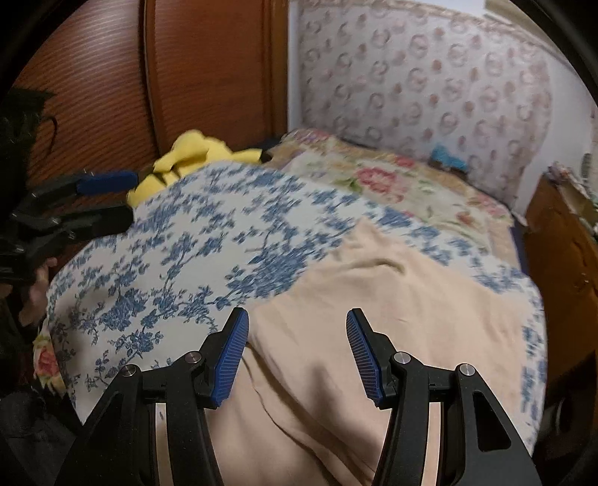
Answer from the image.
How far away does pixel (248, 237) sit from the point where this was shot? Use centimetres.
27.7
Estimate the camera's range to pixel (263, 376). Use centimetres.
15.9
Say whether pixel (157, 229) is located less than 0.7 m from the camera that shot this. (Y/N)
Y
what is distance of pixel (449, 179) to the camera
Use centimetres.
103.8
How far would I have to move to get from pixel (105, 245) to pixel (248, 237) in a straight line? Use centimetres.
24.5
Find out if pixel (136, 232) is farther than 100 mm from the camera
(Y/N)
Y
